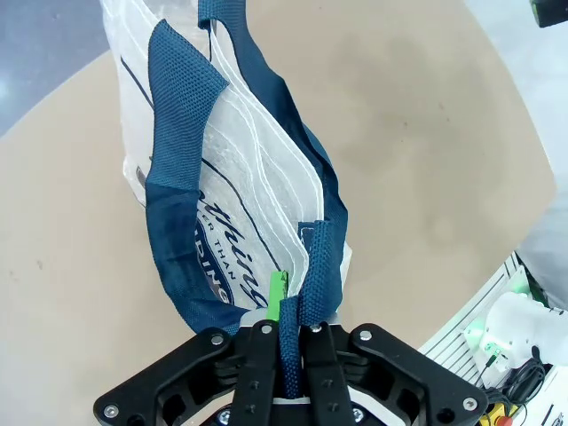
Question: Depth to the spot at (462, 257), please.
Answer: The range from the camera to the spot at (462, 257) is 43.8 centimetres.

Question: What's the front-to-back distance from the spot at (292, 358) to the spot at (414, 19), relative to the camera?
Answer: In this image, the spot at (414, 19) is behind the spot at (292, 358) by roughly 31.9 centimetres.

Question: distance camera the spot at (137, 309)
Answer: The camera sees the spot at (137, 309) at a depth of 35.7 centimetres.

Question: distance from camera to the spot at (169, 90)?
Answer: The camera sees the spot at (169, 90) at a depth of 10.7 centimetres.

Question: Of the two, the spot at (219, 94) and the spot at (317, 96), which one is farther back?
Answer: Of the spot at (219, 94) and the spot at (317, 96), the more distant from the viewpoint is the spot at (317, 96).

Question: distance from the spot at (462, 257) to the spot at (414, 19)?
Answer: As the crow flies, the spot at (462, 257) to the spot at (414, 19) is 38.8 centimetres.

